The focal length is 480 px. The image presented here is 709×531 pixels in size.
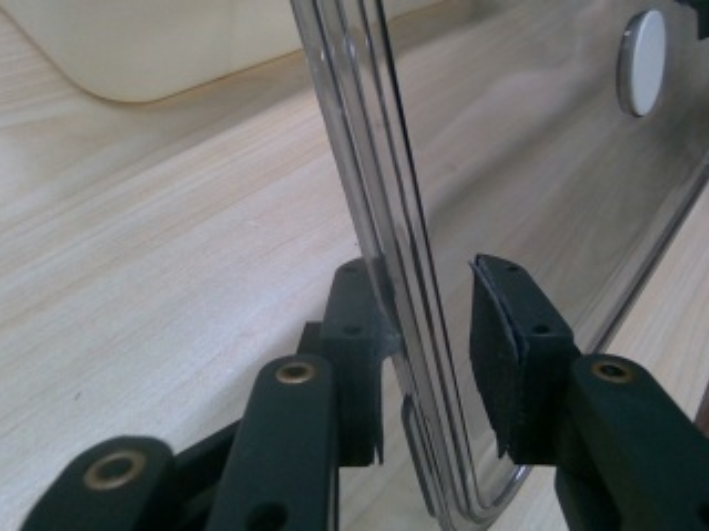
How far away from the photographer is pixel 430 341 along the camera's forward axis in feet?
0.297

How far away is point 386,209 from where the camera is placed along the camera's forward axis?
0.081m

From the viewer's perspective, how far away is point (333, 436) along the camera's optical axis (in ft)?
0.199

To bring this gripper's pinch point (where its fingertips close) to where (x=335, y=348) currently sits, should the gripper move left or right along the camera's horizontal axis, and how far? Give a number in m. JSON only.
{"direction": "left", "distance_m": 0.019}

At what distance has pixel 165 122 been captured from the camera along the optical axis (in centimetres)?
19.7

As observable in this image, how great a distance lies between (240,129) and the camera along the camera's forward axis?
0.206 meters

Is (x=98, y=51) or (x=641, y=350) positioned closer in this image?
(x=98, y=51)

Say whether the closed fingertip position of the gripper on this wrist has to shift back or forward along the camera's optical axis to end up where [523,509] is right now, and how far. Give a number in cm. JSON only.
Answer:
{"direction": "forward", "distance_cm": 4.0}

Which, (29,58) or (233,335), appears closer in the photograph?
(233,335)

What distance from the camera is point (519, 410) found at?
77 millimetres

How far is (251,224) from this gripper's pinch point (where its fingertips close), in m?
0.093

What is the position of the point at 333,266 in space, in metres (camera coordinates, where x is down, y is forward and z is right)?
(0.000, 0.183, -0.008)

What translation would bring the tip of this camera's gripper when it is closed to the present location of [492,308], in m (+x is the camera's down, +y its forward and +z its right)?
(0.002, -0.024, 0.009)

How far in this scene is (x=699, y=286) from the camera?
9.29 inches

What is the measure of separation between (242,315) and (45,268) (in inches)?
2.45

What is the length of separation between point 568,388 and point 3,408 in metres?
0.143

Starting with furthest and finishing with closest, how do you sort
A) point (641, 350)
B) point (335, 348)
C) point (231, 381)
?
point (641, 350)
point (231, 381)
point (335, 348)

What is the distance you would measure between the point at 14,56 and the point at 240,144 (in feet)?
0.305

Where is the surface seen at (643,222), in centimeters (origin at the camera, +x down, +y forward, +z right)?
(-2.2, 23.8, 14.9)

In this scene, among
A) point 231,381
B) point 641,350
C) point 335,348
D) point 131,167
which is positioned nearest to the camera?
point 335,348

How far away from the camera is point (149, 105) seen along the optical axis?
0.656 feet

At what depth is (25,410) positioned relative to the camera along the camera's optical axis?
13.4 cm

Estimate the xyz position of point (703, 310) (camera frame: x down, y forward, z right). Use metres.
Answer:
(0.023, 0.228, 0.174)

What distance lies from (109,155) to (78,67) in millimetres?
34

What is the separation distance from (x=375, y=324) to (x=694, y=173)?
0.289 meters

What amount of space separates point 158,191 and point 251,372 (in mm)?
77

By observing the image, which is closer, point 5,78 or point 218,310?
point 218,310
